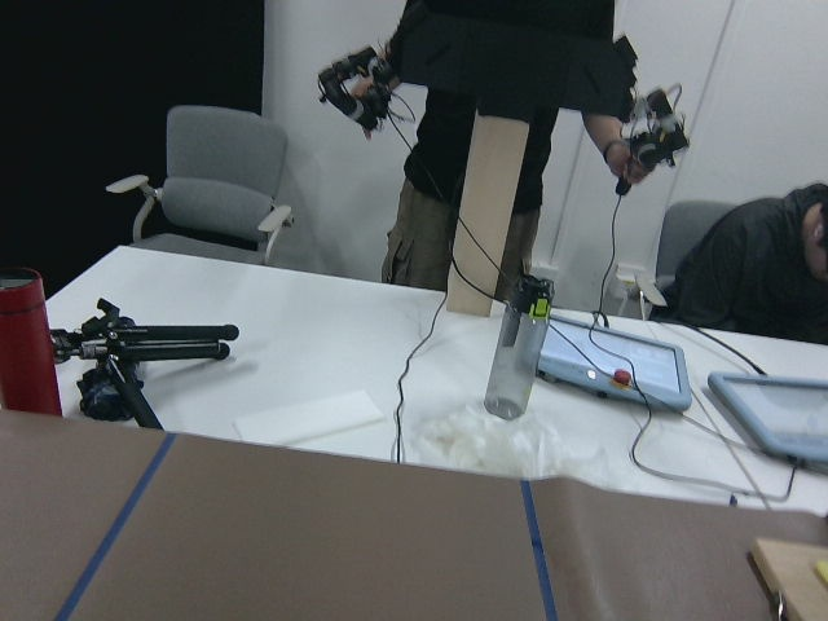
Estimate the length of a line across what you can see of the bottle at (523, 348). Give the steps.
Physical span ≈ 6.3 cm
Edges: (498, 342), (539, 352)
Apparent span = √((539 - 498)² + (352 - 342)²) = 42 px
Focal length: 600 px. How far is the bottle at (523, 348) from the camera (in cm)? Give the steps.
Distance from the camera = focal length × physical span / apparent span = 600 × 6.3 / 42 = 90.0 cm
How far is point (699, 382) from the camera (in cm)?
114.4
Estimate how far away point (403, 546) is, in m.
0.579
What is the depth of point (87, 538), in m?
0.536
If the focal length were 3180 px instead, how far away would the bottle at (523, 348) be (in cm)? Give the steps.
Distance from the camera = focal length × physical span / apparent span = 3180 × 6.3 / 42 = 477.0 cm
